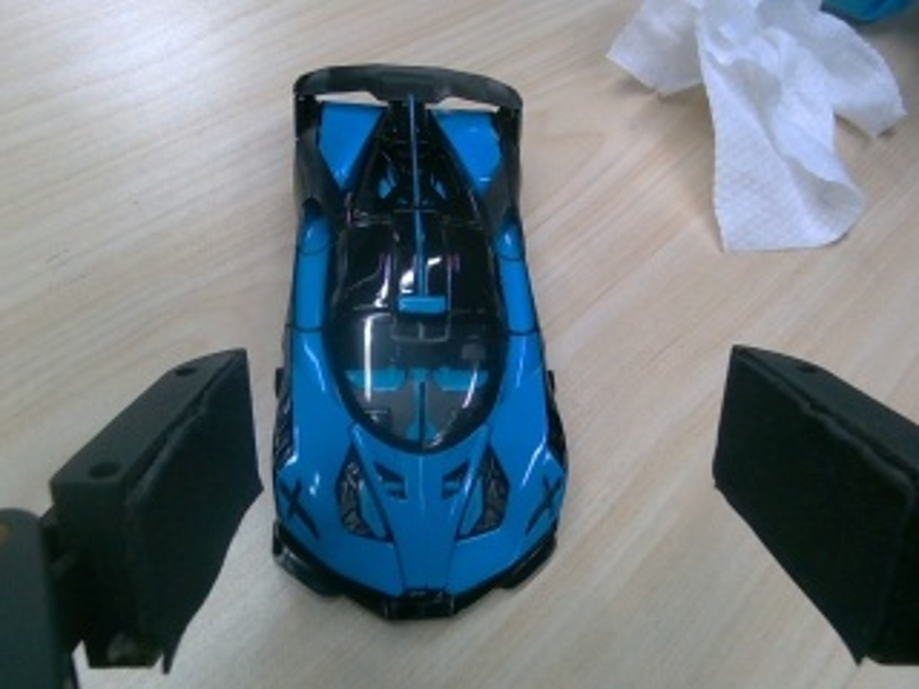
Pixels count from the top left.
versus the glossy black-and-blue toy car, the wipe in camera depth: farther
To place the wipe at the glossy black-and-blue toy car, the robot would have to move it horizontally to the left in the image.
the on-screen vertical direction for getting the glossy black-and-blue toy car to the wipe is up
